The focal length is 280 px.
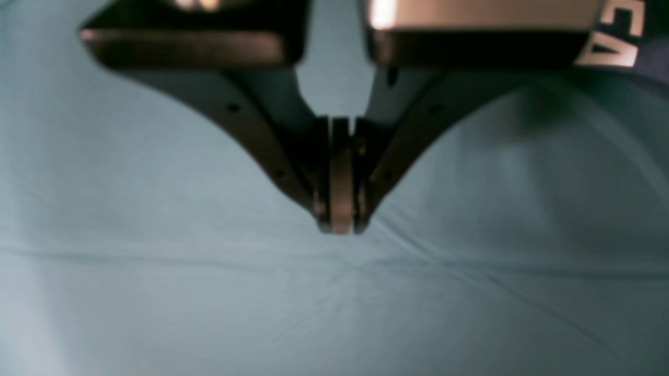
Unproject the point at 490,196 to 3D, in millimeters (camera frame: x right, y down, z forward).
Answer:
(120, 6, 217)

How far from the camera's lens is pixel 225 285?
0.26 m

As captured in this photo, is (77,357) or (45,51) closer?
(45,51)

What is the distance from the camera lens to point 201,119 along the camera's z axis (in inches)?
8.81

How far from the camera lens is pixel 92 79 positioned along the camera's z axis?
0.22 m

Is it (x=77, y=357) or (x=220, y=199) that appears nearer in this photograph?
(x=220, y=199)

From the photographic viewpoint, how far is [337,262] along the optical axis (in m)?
0.24

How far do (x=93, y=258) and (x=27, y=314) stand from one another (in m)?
0.14

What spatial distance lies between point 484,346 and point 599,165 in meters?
0.18

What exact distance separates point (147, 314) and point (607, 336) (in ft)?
1.40

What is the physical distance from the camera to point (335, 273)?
24.9 centimetres

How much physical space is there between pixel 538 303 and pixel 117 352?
0.41 m

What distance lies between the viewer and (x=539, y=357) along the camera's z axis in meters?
0.25

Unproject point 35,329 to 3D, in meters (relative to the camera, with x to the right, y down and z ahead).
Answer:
(-0.340, 0.161, 0.308)

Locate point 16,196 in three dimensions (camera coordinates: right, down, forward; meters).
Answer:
(-0.303, 0.007, 0.261)

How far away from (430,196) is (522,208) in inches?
2.69

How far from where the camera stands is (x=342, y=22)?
0.20 meters

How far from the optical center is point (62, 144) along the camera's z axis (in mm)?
242

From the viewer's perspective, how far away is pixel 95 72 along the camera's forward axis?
222mm
